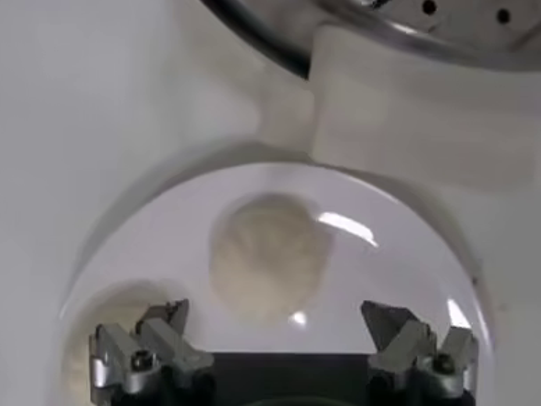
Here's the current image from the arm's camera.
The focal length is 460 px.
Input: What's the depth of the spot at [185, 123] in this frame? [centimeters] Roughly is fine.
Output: Roughly 34 cm.
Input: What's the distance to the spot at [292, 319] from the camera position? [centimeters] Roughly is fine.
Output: Roughly 34 cm.
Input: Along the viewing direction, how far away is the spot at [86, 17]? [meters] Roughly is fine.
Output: Roughly 0.33 m.
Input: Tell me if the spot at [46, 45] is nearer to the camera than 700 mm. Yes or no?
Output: Yes.
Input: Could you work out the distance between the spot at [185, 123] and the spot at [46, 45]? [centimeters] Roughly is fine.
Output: Roughly 12 cm.
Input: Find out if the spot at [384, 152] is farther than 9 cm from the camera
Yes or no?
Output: Yes.
